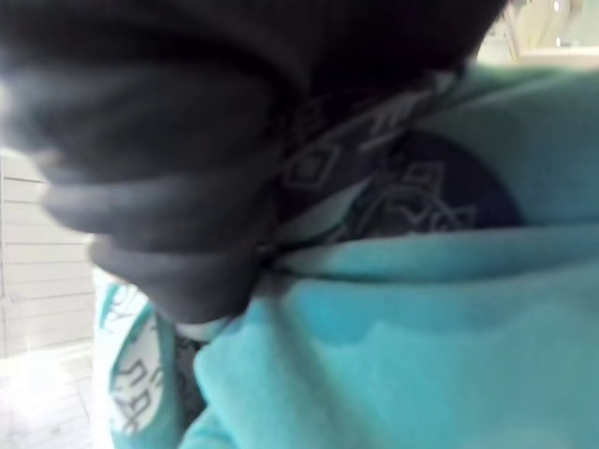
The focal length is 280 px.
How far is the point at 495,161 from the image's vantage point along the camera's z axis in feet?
0.235

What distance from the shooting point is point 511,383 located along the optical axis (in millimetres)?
79

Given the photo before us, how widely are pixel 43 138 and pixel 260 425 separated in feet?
0.243

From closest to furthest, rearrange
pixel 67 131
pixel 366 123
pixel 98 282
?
pixel 67 131
pixel 366 123
pixel 98 282

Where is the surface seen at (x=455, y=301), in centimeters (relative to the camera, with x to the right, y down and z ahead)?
(3.5, 1.4, 6.1)

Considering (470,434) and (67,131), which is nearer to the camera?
(67,131)

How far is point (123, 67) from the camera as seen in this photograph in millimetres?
44

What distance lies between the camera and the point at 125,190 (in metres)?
0.056

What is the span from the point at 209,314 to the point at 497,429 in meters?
0.084

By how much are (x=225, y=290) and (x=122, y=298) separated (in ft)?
0.146

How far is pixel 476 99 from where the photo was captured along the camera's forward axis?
74 mm

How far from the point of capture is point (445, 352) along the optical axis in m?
0.078

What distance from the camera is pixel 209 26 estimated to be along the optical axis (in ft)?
0.138

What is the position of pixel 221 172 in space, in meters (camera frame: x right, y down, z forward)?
(-0.014, -0.013, 0.058)

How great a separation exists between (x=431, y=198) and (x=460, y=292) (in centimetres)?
3.0

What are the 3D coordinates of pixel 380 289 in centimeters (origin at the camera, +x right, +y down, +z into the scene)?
(2.1, 1.3, 6.7)

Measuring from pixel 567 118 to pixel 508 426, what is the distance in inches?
3.15

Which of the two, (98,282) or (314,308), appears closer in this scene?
(314,308)

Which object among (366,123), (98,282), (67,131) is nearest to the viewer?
(67,131)

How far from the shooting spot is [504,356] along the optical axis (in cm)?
6.5

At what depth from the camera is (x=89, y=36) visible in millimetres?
39

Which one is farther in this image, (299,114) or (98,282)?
(98,282)

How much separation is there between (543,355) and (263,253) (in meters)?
0.085
